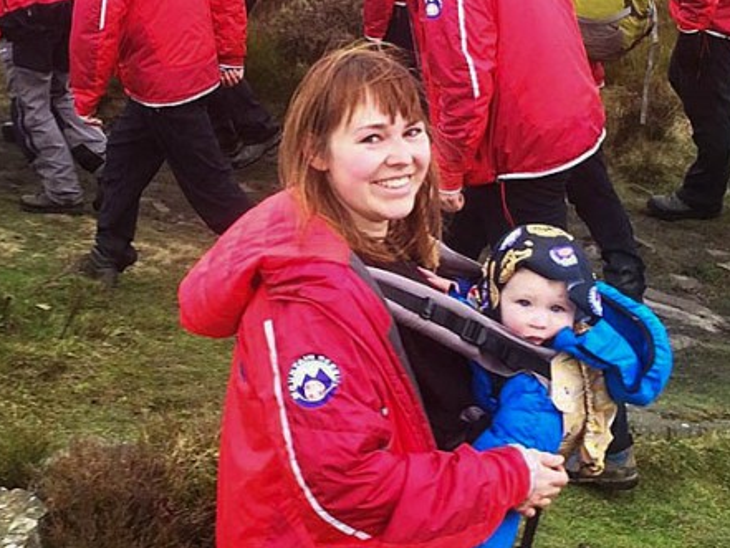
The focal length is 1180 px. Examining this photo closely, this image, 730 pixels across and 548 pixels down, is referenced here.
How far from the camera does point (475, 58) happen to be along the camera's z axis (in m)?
3.95

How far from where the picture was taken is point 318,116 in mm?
2114

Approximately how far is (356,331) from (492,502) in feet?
1.17

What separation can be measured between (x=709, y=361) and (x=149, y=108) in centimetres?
284

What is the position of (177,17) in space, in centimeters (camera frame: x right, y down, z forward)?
(-83, -113, 510)

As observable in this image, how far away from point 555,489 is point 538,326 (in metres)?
0.30

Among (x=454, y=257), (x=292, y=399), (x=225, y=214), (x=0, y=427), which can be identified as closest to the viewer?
(x=292, y=399)

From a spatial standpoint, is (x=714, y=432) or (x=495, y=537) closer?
(x=495, y=537)

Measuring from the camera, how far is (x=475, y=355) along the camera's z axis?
211 cm

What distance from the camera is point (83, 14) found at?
4.90 metres

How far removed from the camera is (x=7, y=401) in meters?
4.40

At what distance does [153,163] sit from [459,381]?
11.7 feet

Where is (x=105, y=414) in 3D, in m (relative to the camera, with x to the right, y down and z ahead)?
(-0.98, 0.53, 4.41)

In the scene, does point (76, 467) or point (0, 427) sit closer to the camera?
point (76, 467)

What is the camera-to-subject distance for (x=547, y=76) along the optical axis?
4.15 metres

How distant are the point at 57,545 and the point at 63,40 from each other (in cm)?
381

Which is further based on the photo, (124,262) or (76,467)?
(124,262)

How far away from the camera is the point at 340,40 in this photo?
29.8ft

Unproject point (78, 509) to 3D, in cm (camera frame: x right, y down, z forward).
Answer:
(-78, 63, 320)

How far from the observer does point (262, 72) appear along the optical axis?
29.2 ft

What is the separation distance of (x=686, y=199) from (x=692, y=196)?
0.05 meters

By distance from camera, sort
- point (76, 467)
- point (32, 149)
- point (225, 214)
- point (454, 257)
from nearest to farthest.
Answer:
1. point (454, 257)
2. point (76, 467)
3. point (225, 214)
4. point (32, 149)

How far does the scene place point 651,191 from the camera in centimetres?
815
